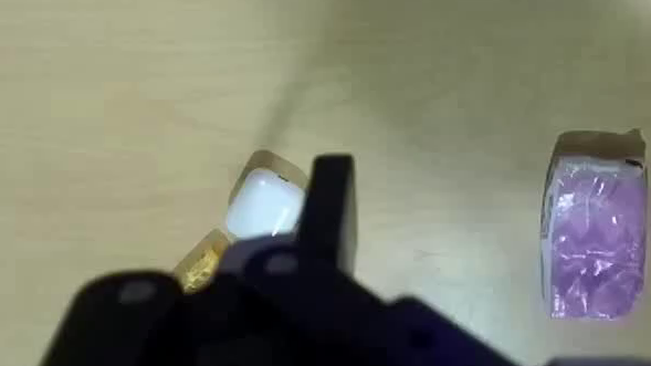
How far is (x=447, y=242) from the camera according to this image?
563mm

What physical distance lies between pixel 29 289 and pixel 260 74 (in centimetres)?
24.7

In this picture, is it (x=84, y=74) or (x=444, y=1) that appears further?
(x=84, y=74)

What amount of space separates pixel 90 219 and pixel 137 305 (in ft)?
1.692

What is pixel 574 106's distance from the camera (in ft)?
1.672

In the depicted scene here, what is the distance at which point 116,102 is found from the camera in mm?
568

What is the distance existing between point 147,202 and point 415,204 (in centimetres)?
18.9

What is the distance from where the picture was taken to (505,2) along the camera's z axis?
19.40 inches

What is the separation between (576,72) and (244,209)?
0.781 ft

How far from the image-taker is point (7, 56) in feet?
1.871

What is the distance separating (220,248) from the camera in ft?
1.933

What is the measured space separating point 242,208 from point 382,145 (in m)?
0.104

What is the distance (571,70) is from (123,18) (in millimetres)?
294

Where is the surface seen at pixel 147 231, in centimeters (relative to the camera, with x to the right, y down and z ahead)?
(-12.4, 3.3, 60.2)

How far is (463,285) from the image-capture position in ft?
1.881

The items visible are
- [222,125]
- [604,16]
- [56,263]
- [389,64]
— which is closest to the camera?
[604,16]

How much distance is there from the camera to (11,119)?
0.588 metres

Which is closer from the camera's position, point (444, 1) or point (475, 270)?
point (444, 1)

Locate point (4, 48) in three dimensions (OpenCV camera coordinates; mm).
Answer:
(-212, -92, 568)

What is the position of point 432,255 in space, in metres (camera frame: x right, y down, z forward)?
(0.076, 0.051, 0.569)

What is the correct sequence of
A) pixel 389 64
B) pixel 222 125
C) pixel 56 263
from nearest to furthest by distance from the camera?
pixel 389 64
pixel 222 125
pixel 56 263

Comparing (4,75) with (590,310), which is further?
(4,75)

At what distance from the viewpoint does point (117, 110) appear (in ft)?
1.871
